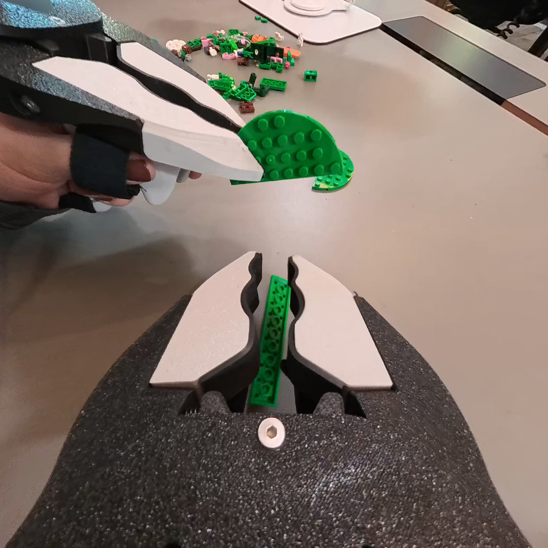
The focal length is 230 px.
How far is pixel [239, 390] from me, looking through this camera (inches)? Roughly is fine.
3
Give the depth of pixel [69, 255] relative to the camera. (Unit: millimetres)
175
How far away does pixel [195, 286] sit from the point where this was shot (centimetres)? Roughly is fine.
17
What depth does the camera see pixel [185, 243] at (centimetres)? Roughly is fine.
18
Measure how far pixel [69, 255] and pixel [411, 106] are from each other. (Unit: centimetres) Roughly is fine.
40
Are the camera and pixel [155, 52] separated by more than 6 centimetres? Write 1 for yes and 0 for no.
1
